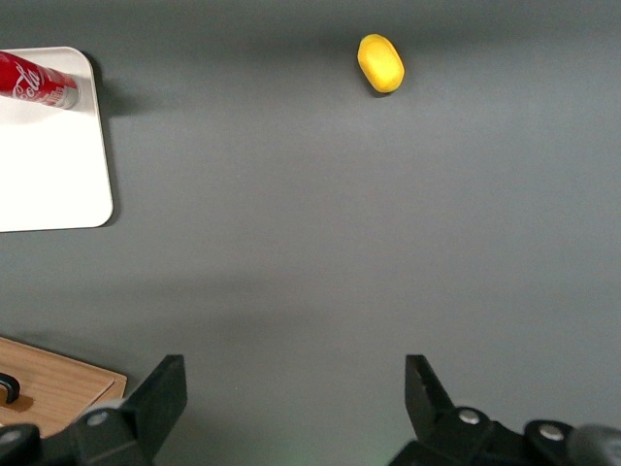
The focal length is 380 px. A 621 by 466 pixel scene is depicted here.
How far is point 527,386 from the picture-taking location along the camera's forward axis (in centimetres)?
66.0

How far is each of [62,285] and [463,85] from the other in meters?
0.722

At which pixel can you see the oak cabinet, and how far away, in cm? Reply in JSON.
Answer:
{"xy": [58, 380], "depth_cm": 58.4}

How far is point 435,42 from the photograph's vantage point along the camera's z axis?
1.817 feet

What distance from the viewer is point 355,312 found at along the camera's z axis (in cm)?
63.1

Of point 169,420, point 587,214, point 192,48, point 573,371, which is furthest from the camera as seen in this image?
point 573,371

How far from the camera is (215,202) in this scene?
59.7 cm

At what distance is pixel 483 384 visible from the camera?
25.91 inches

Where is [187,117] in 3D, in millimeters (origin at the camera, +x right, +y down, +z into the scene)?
(-196, -178, 573)

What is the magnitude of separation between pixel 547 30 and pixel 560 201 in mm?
260

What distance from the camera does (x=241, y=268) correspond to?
616mm

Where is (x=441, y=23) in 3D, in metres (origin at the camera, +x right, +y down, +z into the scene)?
(0.187, -0.311, 0.549)

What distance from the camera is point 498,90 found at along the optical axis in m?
0.567

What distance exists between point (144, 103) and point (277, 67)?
0.697ft

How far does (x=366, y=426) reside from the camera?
0.672 metres

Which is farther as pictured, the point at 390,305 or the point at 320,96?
the point at 390,305

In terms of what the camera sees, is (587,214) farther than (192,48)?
Yes

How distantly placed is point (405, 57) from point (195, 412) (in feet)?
2.258
